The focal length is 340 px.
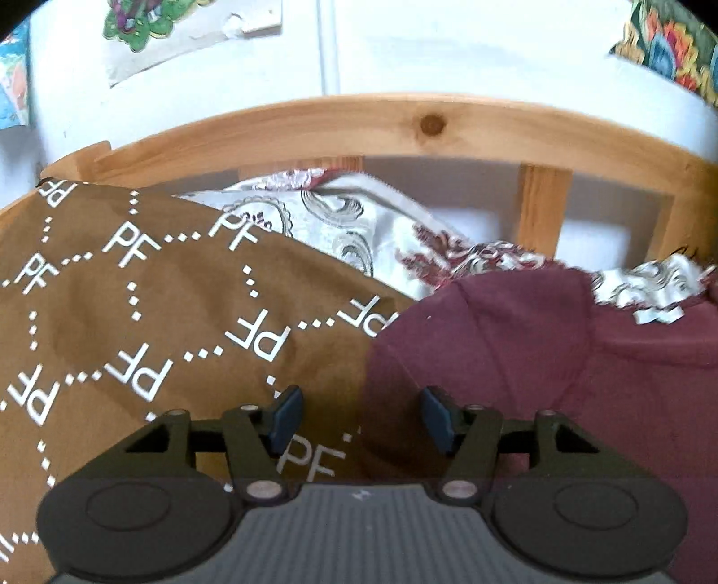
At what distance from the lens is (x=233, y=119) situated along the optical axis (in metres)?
0.245

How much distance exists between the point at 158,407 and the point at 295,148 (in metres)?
0.225

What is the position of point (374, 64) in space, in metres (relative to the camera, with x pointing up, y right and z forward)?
(0.237, 0.012, 0.255)

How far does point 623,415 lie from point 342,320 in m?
0.174

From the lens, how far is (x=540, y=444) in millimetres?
73

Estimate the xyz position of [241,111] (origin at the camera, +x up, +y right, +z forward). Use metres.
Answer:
(0.178, -0.107, 0.242)

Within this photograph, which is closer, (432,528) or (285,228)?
(432,528)

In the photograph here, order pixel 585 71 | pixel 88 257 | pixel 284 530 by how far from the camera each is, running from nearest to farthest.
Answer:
pixel 284 530, pixel 88 257, pixel 585 71

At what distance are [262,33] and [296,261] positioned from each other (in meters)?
0.260

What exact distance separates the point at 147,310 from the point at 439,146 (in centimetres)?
24.0

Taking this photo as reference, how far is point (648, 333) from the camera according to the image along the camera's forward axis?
0.558 ft

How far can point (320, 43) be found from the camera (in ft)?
0.802

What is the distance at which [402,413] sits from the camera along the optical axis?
0.496ft

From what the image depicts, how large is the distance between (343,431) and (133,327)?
0.127 m

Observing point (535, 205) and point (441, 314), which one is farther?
point (535, 205)

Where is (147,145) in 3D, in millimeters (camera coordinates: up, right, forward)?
(172, -221, 259)

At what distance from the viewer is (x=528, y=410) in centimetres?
14.9

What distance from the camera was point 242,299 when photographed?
7.35 inches

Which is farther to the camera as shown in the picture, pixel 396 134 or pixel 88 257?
pixel 396 134

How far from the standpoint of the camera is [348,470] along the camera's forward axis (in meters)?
0.157

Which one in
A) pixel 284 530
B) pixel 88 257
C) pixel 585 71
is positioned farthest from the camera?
pixel 585 71

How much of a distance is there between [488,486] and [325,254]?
0.561ft

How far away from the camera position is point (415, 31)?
22.9cm
